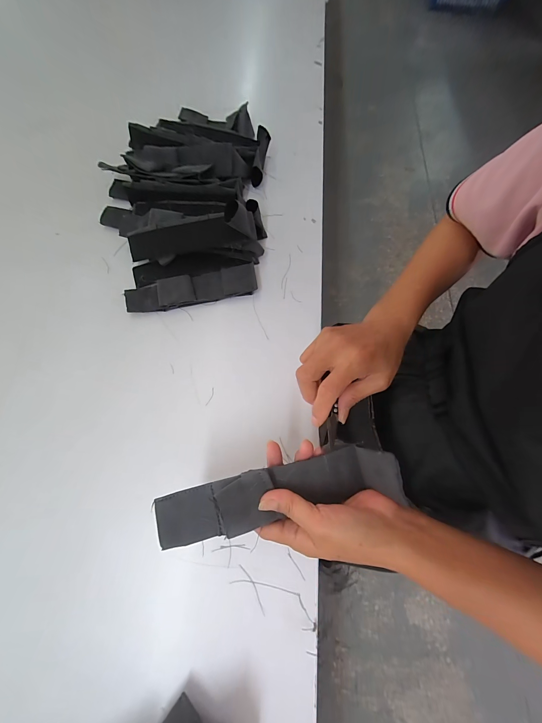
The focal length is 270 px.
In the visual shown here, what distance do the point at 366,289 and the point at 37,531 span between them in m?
1.402

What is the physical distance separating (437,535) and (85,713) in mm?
377

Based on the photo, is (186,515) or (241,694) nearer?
(186,515)

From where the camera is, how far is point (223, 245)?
1.344 feet

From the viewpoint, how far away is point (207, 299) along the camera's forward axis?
40.6 centimetres

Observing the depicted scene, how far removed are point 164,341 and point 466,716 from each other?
5.050 feet

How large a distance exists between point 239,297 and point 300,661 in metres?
0.447

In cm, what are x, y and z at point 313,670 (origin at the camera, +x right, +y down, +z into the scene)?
(4.4, 32.0, 27.3)

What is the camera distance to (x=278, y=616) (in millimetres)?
284

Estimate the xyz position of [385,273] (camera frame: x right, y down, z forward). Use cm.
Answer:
(57.8, -44.3, 136.3)

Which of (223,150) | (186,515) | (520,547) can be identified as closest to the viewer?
(186,515)

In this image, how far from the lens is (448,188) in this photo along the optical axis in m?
1.466

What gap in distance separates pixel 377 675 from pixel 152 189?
59.95 inches

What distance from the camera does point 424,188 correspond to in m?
1.533

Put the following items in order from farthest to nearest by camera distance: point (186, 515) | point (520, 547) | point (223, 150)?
point (223, 150) > point (520, 547) > point (186, 515)

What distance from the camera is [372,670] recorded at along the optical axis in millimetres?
892

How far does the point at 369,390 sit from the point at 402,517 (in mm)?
103

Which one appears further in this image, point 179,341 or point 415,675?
point 415,675

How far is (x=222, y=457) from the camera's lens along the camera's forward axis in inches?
13.76

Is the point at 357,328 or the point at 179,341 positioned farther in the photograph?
the point at 179,341

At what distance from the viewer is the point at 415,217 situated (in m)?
1.421

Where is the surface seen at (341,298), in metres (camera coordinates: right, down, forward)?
(0.355, -0.318, 1.354)

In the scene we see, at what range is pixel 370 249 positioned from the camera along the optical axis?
1435mm
